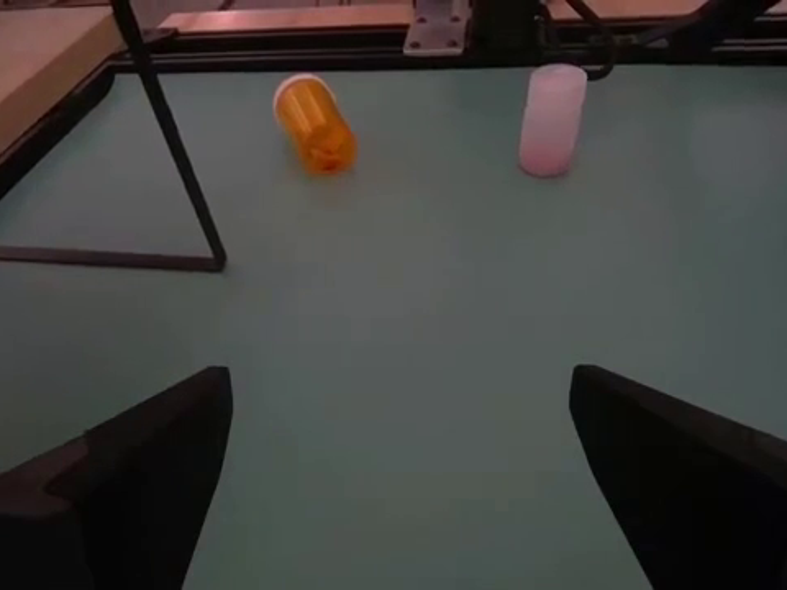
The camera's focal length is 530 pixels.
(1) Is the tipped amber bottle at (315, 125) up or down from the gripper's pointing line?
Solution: up
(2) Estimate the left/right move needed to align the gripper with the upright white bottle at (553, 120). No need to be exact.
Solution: right 0.11 m
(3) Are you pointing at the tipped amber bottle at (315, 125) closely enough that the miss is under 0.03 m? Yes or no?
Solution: no
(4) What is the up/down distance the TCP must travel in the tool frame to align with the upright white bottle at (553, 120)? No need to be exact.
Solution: up 0.05 m
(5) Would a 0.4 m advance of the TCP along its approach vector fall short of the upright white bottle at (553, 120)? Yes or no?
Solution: no
